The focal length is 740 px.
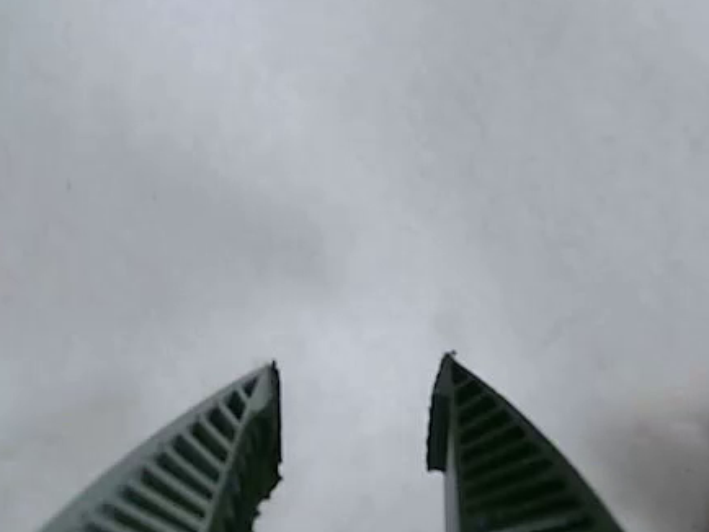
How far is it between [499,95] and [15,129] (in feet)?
0.34

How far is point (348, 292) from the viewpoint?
159mm

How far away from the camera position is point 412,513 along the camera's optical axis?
0.16 m

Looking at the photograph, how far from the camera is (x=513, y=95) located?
6.36 inches

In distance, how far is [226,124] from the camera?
0.508ft

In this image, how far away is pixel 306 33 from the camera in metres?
0.15

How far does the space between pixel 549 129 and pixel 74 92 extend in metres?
0.10

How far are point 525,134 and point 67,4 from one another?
0.10m

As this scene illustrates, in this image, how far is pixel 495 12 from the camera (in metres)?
0.16

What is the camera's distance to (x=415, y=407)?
161mm

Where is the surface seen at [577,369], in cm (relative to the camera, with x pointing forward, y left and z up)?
(16.4, -4.9, -2.3)

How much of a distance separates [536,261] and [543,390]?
0.03 metres

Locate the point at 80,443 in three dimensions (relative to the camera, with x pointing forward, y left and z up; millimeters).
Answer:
(153, 57, -37)

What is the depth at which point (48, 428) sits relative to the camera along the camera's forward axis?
152mm

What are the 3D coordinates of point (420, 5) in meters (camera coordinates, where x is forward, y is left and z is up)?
(0.158, -0.014, 0.056)

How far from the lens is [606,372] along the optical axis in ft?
0.54

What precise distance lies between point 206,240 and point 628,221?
9.2 cm
